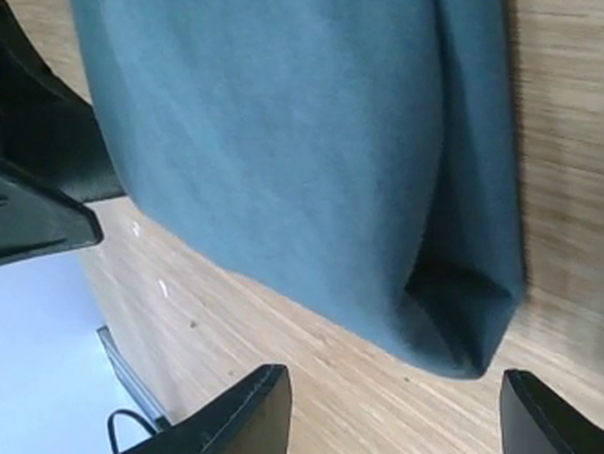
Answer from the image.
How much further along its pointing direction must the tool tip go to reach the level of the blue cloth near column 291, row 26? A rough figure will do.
Approx. 5cm.
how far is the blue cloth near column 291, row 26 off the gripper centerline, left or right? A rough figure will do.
About 2cm to the left, I think.
